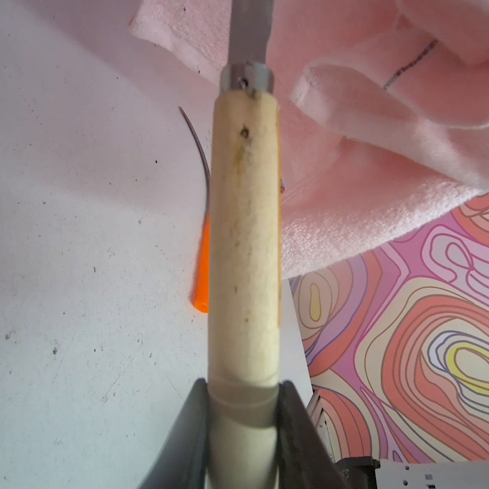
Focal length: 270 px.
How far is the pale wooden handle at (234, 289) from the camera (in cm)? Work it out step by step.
Real span ~ 2.1 cm
Edges: (209, 289), (279, 289)
Span in the image = 279 - 209 = 70 px
Distance = focal length * real span / span in the image = 270 * 2.1 / 70 = 8.1 cm
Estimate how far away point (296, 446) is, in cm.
6.6
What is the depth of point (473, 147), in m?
0.125
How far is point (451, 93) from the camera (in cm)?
10.8
